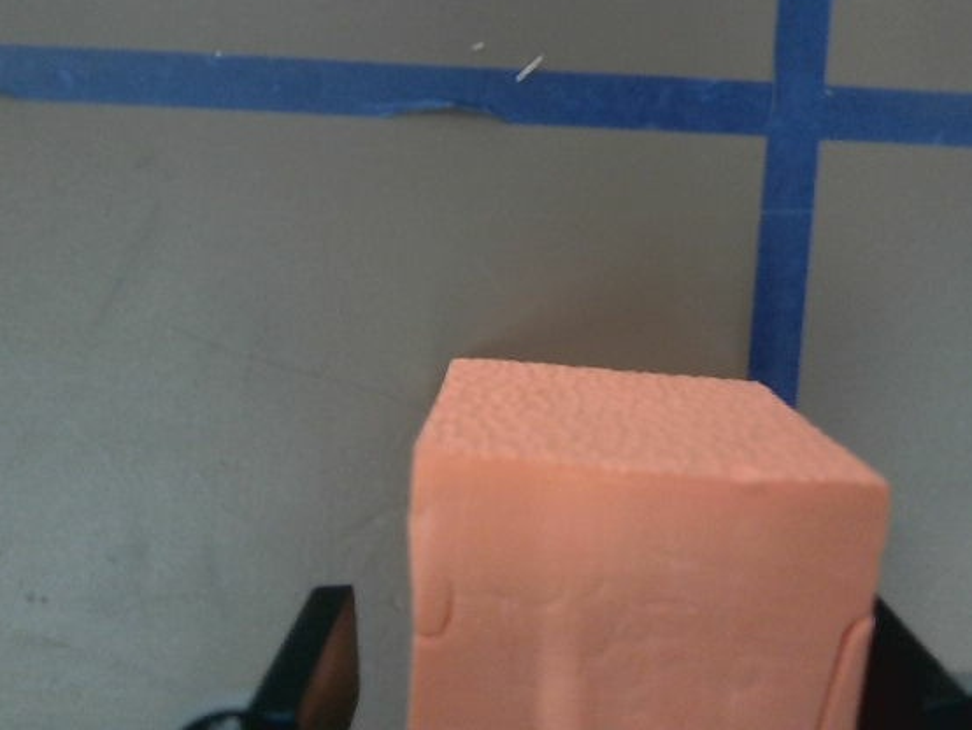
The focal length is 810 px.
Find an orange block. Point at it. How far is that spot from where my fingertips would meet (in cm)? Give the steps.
Where the fingertips would meet: at (583, 605), depth ≈ 16.0 cm
Orange block: at (646, 550), depth ≈ 10.3 cm
Ahead = object depth − fingertip depth = 10.3 − 16.0 = -5.7 cm
Right of the fingertips ≈ 0.4 cm
Down from the fingertips ≈ -2.8 cm
Distance = √(ahead² + right² + down²) = √((-5.7)² + 0.4² + (-2.8)²) = 6.4 cm
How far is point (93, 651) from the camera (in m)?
0.164
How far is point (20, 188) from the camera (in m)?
0.153
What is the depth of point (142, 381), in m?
0.158
